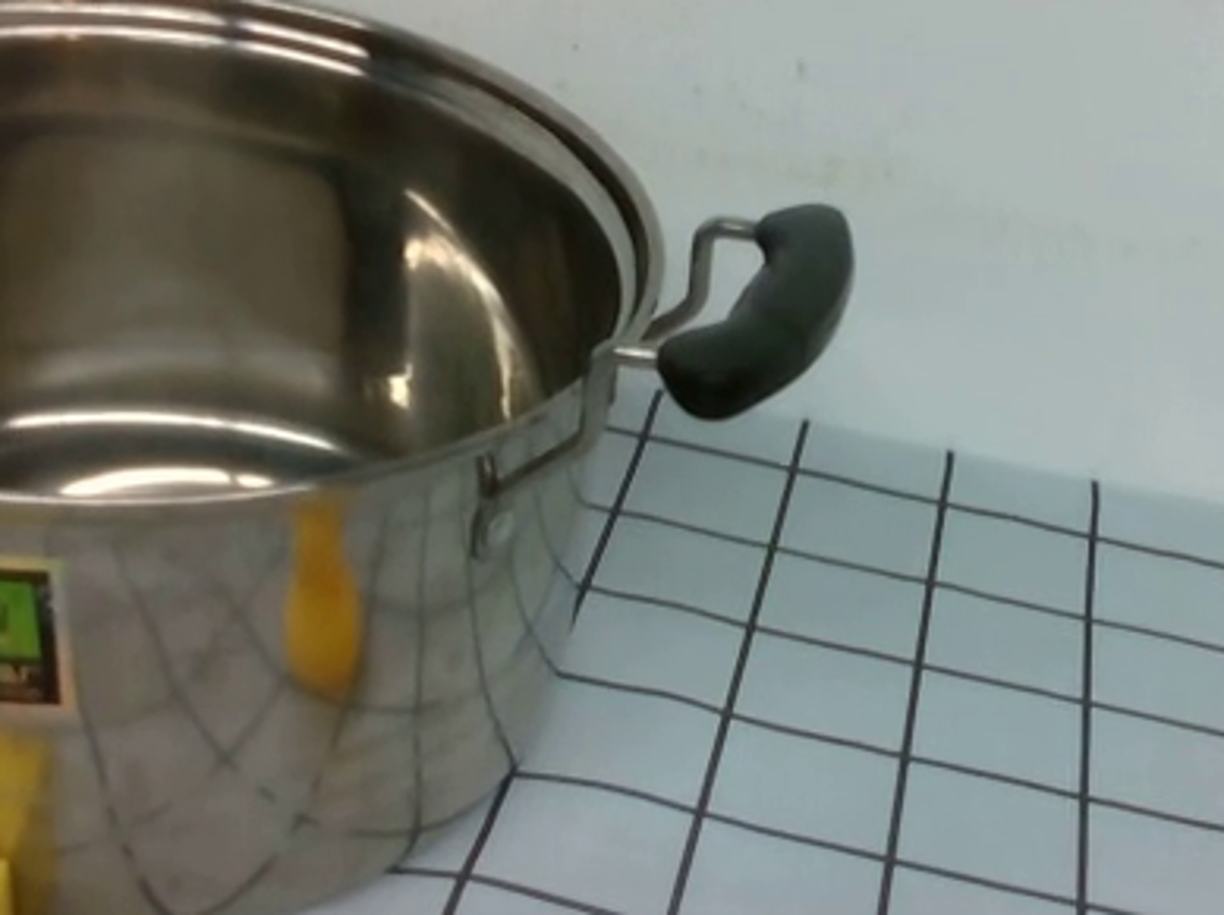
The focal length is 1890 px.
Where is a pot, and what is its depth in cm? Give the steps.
Location: (171, 438)
Endpoints: (325, 14), (325, 897)
Apparent size = 897 - 14 = 883 px
Real size ≈ 17.7 cm
Distance = focal length * real size / apparent size = 1890 * 17.7 / 883 = 37.9 cm
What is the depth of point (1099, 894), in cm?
38.0
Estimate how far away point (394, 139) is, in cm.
38.6
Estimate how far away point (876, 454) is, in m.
0.488
